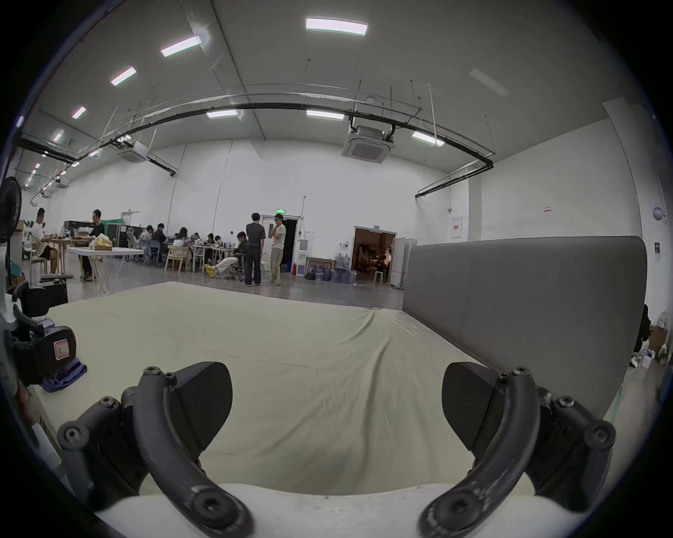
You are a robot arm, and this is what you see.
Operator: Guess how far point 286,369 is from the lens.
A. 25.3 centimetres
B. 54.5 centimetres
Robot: B. 54.5 centimetres
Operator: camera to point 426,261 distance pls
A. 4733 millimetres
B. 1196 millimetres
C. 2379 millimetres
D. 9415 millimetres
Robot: B. 1196 millimetres
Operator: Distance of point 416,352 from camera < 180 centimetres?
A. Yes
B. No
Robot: A. Yes
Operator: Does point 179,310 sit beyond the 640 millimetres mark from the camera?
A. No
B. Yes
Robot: B. Yes
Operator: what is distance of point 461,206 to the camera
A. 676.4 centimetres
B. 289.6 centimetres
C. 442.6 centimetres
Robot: A. 676.4 centimetres
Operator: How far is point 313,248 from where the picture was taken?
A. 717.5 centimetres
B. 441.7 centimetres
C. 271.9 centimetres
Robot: A. 717.5 centimetres
